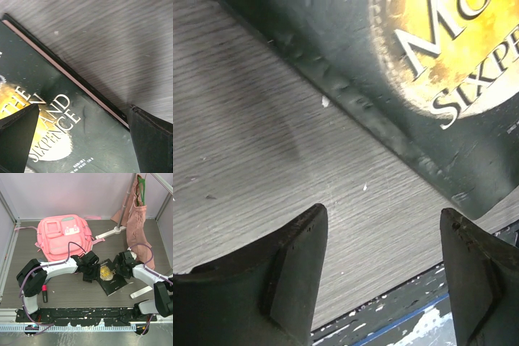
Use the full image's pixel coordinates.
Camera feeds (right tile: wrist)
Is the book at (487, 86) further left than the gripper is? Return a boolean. False
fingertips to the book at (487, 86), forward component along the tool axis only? Approximately 51 millimetres
